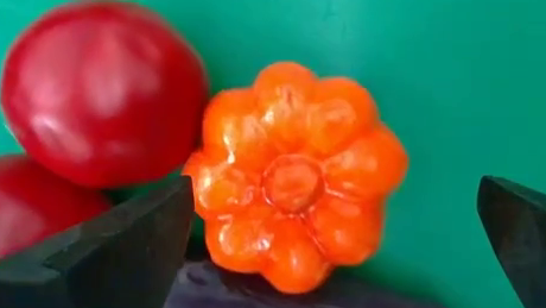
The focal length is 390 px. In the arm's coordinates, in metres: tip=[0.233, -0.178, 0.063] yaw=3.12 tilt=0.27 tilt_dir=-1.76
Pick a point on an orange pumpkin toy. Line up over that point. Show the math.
Orange pumpkin toy: pixel (296, 169)
Spot straight below the gripper: (330, 175)
Gap right in the picture ≈ -0.012 m
Gap up in the picture ≈ 0.002 m
Picture right, in the arm's axes = (cos(yaw), sin(yaw)) = (cos(3.12), sin(3.12)) = (-1.000, 0.022)
Picture up, in the arm's axes = (-sin(yaw), cos(yaw)) = (-0.022, -1.000)
Move = gap right × picture right + gap up × picture up = -0.012 × (-1.000, 0.022) + 0.002 × (-0.022, -1.000) = (0.012, -0.002) m
Target = tip + move = (0.233, -0.178) + (0.012, -0.002) = (0.245, -0.180) m
Distance to move = √(0.012² + (-0.002)²) = 0.012 m
Lined up before the move (within 0.02 m)? 0.012 < 0.02, so yes
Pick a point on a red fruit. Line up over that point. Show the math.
Red fruit: pixel (103, 87)
Spot straight below the gripper: (330, 175)
Gap right in the picture ≈ -0.073 m
Gap up in the picture ≈ 0.030 m
Picture right, in the arm's axes = (cos(yaw), sin(yaw)) = (cos(3.12), sin(3.12)) = (-1.000, 0.022)
Picture up, in the arm's axes = (-sin(yaw), cos(yaw)) = (-0.022, -1.000)
Move = gap right × picture right + gap up × picture up = -0.073 × (-1.000, 0.022) + 0.030 × (-0.022, -1.000) = (0.072, -0.032) m
Target = tip + move = (0.233, -0.178) + (0.072, -0.032) = (0.305, -0.210) m
Distance to move = √(0.072² + (-0.032)²) = 0.079 m
Lined up before the move (within 0.02 m)? 0.079 ≥ 0.02, so no
